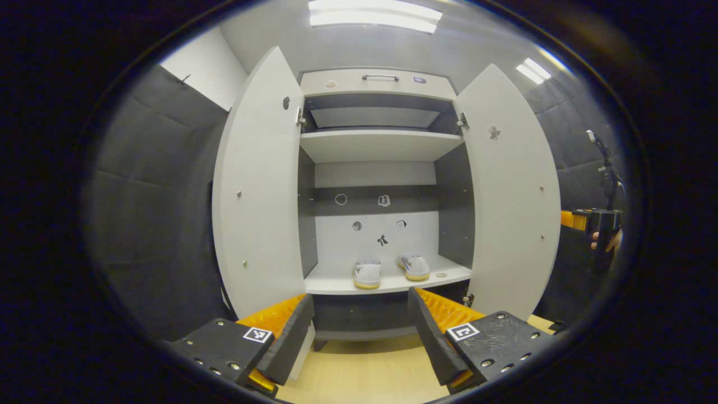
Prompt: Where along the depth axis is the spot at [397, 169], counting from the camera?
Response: Approximately 75.4 centimeters.

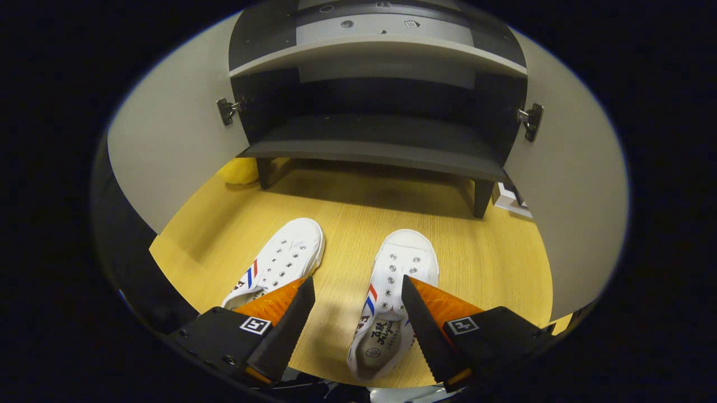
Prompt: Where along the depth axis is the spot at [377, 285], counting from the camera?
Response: Approximately 16.9 centimeters.

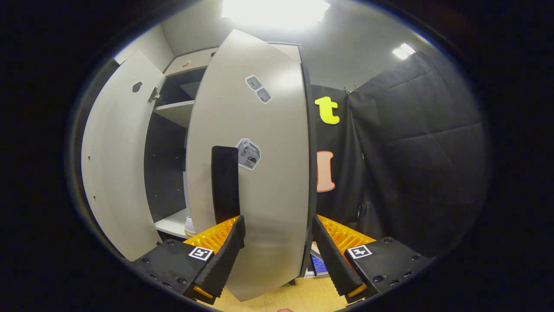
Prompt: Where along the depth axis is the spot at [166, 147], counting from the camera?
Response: Approximately 39.4 centimeters.

